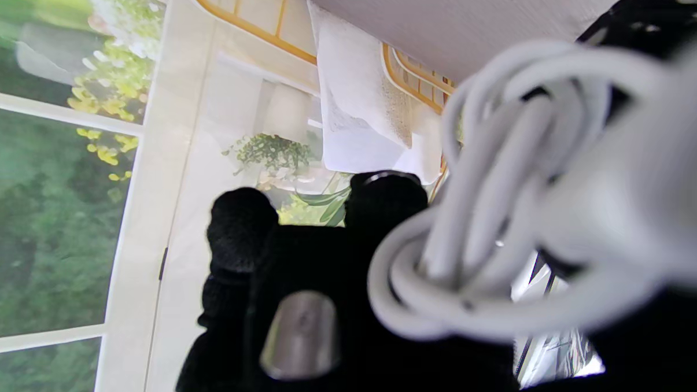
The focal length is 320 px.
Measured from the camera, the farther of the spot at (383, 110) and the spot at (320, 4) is the spot at (383, 110).
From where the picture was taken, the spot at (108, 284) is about 33.7 centimetres away.
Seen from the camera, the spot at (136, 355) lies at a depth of 37.0 centimetres.
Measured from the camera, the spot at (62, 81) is 28.1 centimetres away.
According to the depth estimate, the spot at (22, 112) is 26.9 centimetres from the camera.
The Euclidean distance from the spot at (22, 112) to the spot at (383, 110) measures 41.4 centimetres.
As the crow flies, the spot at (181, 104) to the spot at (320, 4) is 20.3 centimetres.
